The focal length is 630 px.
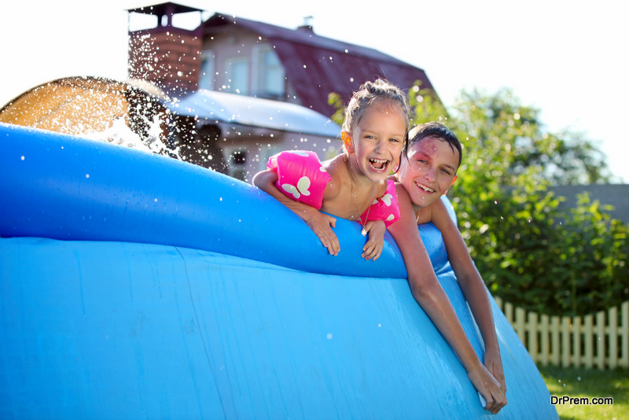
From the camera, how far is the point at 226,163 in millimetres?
8398

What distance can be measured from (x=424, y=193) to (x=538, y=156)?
23.5 metres

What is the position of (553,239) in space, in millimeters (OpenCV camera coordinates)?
(2212, 272, 5785)

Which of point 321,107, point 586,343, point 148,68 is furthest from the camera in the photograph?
point 321,107

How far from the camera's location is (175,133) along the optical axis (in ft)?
17.5

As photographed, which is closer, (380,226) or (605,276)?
(380,226)

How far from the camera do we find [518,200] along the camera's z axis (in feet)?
19.0

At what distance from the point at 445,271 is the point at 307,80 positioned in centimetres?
1220

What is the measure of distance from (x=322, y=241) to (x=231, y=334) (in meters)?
0.46

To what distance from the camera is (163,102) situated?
475 cm

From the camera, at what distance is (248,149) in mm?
10555

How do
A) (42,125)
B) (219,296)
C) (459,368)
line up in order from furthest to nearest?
(42,125) > (459,368) > (219,296)

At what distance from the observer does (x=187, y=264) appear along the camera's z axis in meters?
1.52

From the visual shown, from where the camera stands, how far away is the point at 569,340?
212 inches

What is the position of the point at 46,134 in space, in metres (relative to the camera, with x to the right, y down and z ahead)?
(-0.63, -0.18, 1.47)

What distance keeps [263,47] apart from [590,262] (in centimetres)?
1113

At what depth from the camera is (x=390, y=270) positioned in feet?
6.94

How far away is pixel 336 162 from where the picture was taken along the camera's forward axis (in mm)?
2119

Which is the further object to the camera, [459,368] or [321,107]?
[321,107]

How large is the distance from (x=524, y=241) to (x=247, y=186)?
450cm

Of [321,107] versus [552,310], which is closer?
[552,310]

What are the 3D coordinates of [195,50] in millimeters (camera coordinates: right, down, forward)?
(-1448, -1936, 7613)

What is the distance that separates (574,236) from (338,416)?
15.5ft
